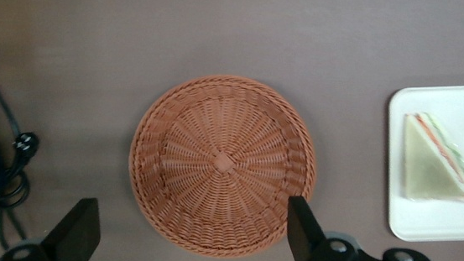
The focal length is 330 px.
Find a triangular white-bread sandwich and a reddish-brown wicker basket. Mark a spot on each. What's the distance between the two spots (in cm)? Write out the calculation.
Triangular white-bread sandwich: pixel (438, 173), depth ≈ 51.4 cm
Reddish-brown wicker basket: pixel (221, 153), depth ≈ 55.5 cm
Difference in the image plane ≈ 34.7 cm
Depth difference = 55.5 - 51.4 = 4.1 cm
Distance = sqrt(difference in the image plane^2 + depth difference^2) = sqrt(34.7^2 + 4.1^2) = 34.9 cm
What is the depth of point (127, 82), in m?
0.565
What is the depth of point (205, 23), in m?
0.554
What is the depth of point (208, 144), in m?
0.557
